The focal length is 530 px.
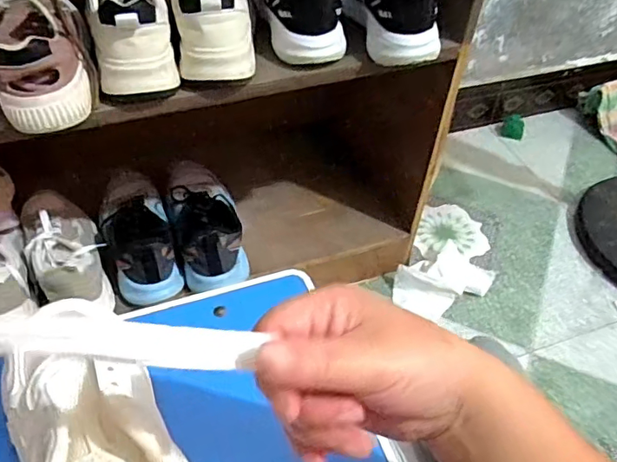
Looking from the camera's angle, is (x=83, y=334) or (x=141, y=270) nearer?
(x=83, y=334)

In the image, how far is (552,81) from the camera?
139.3 centimetres

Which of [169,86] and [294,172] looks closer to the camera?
[169,86]

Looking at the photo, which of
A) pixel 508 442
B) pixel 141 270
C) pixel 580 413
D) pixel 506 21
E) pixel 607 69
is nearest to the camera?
pixel 508 442

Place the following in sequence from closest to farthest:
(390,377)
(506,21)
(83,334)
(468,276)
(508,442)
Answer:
1. (83,334)
2. (390,377)
3. (508,442)
4. (468,276)
5. (506,21)

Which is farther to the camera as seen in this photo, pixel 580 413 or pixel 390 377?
pixel 580 413

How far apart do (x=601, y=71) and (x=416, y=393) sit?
1.477m

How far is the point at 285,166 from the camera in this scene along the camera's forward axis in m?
1.007

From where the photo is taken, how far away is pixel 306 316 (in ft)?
0.765

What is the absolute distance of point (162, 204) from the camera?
0.939 meters

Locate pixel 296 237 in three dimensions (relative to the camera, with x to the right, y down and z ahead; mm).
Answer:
(-22, 12, 955)

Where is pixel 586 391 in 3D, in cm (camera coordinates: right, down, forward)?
(46.5, 27.0, 87.2)

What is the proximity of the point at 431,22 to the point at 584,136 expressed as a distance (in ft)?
3.120

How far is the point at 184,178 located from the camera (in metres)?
0.940

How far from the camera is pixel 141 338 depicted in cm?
19.8

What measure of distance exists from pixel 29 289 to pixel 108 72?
387 mm

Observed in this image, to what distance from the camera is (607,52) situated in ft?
4.591

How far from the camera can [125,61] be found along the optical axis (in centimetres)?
56.7

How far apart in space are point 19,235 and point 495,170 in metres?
1.023

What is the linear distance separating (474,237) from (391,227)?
268 mm

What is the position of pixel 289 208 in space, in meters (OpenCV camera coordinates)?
(-0.035, -0.040, 0.986)

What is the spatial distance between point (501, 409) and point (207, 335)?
140 millimetres

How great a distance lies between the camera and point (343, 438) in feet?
0.737
